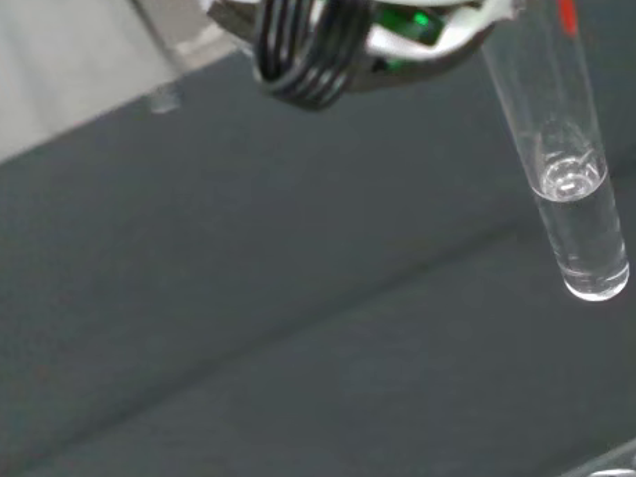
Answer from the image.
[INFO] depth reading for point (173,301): 58.8 cm.
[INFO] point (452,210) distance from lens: 56.3 cm.
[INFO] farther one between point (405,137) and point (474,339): Point (405,137).
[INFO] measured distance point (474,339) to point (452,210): 10.7 cm.
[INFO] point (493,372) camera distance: 47.0 cm.
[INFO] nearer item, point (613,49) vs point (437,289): Point (437,289).
